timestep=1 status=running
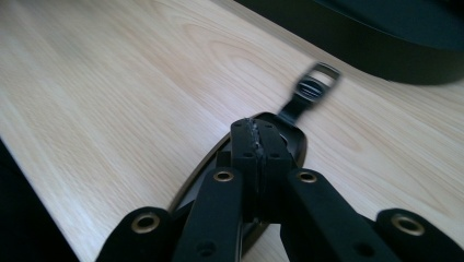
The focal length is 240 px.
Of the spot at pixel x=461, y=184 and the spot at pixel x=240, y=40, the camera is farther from the spot at pixel x=240, y=40.
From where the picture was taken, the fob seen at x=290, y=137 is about 4.6 inches away.
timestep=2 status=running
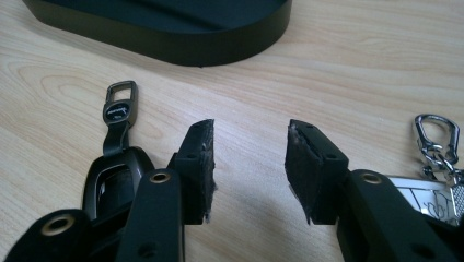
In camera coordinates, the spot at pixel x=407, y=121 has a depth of 5.9 inches.
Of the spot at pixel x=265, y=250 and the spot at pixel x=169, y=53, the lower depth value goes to the spot at pixel x=265, y=250.
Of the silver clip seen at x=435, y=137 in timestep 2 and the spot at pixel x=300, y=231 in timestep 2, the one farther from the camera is the silver clip seen at x=435, y=137 in timestep 2.
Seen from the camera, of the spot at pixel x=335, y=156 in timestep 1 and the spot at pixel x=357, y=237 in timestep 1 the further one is the spot at pixel x=335, y=156 in timestep 1.
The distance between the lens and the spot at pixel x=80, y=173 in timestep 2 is 5.6 inches.
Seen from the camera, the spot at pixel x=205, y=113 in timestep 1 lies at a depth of 5.6 inches.
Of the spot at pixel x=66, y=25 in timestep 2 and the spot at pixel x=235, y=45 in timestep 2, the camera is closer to the spot at pixel x=235, y=45 in timestep 2.
